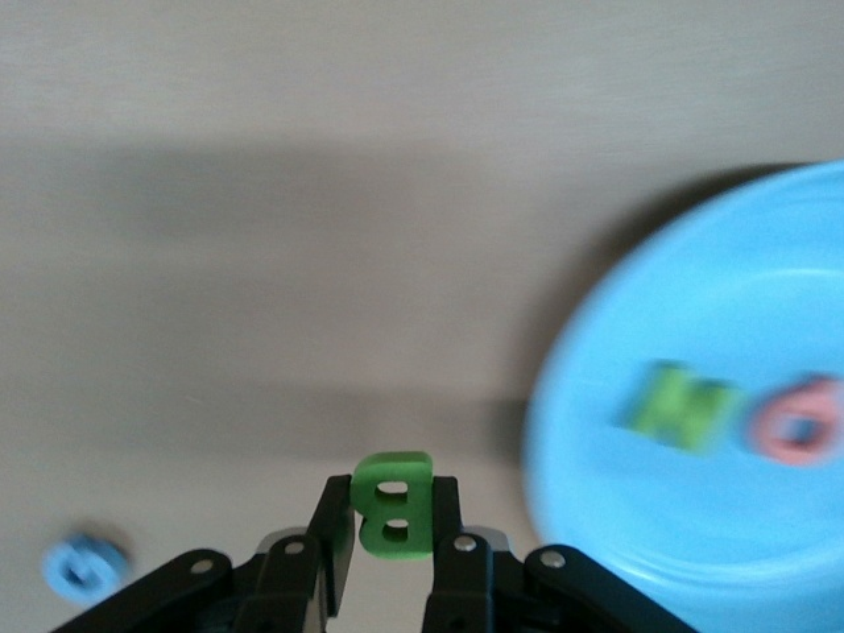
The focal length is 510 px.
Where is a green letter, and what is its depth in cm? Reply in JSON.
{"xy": [397, 530], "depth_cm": 15.0}
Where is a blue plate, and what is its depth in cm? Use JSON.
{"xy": [728, 533], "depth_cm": 21.5}
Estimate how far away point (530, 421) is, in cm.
20.5
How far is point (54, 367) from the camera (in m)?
0.201
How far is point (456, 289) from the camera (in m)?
0.188
